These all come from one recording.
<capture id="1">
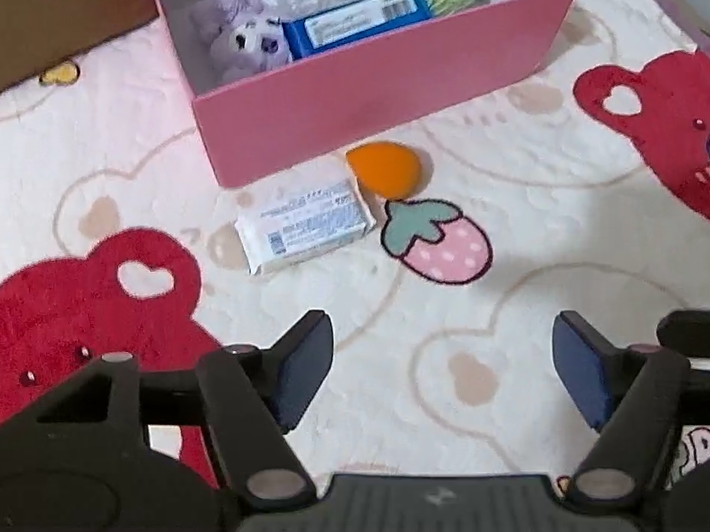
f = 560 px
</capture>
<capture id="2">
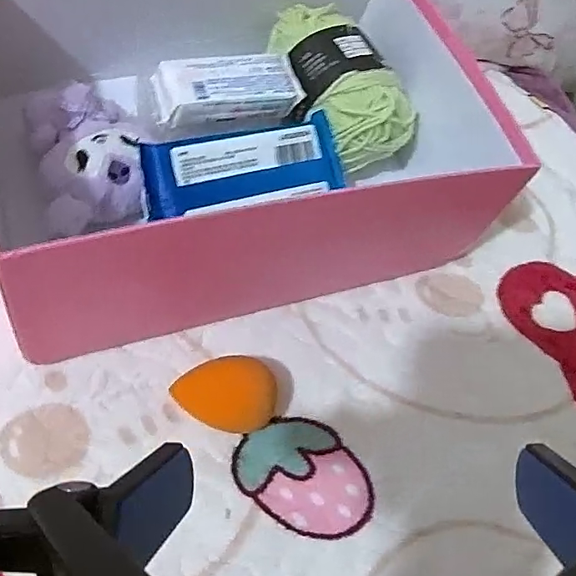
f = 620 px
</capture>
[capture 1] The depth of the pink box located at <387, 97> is 385 mm.
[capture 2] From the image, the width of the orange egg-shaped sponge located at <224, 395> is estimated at 38 mm.
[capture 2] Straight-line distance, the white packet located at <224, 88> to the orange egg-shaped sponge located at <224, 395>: 180 mm.
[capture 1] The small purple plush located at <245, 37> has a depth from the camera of 394 mm.
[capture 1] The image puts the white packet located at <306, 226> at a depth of 357 mm.
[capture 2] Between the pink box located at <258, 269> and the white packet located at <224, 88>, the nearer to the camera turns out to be the pink box.
